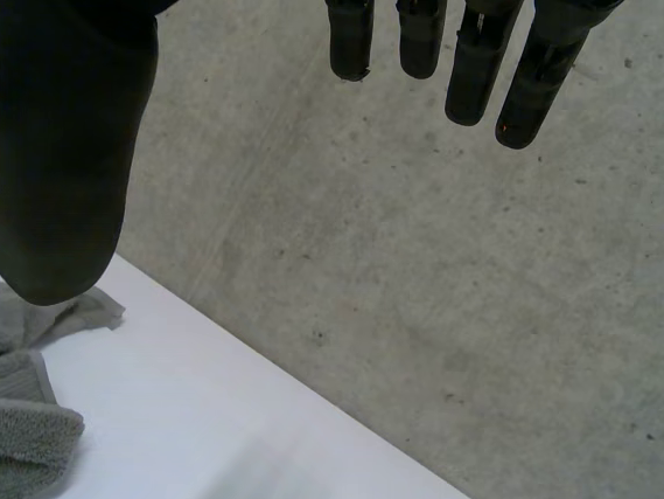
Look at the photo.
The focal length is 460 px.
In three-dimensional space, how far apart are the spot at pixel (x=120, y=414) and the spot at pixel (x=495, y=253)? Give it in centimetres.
48 cm
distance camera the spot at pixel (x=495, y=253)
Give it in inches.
24 in
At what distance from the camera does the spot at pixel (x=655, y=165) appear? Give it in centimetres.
56 cm
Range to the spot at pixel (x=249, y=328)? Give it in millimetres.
714 mm
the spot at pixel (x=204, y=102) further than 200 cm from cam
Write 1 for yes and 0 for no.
0
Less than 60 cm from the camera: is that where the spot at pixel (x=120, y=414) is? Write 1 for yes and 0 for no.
1
